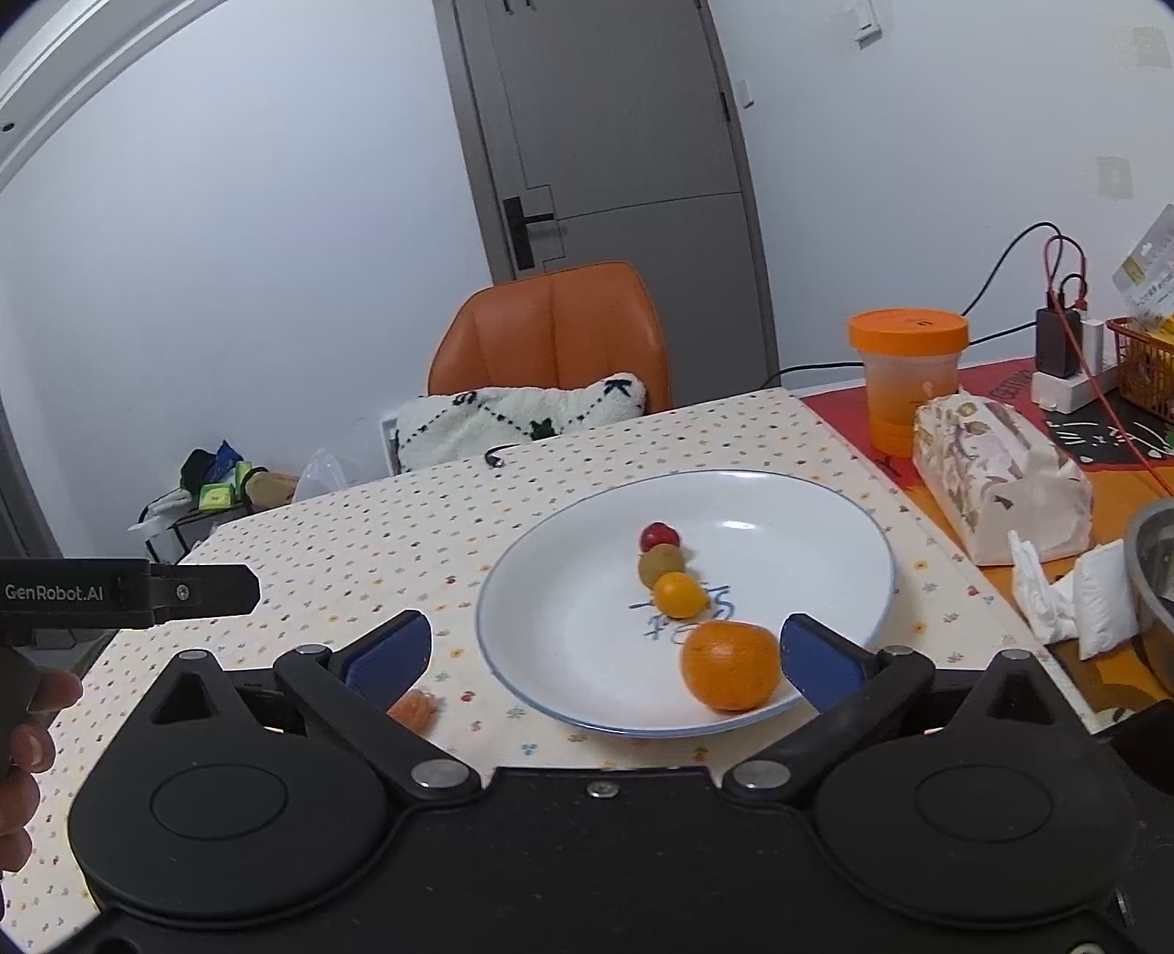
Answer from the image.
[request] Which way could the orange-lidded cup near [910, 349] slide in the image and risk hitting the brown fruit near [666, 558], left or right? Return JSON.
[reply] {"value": "left"}
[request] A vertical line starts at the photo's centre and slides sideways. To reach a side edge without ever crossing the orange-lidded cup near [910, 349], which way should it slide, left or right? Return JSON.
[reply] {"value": "left"}
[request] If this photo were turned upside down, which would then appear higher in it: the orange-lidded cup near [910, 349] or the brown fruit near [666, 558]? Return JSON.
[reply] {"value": "the brown fruit"}
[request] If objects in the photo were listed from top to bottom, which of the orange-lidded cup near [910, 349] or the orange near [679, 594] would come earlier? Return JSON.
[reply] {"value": "the orange-lidded cup"}
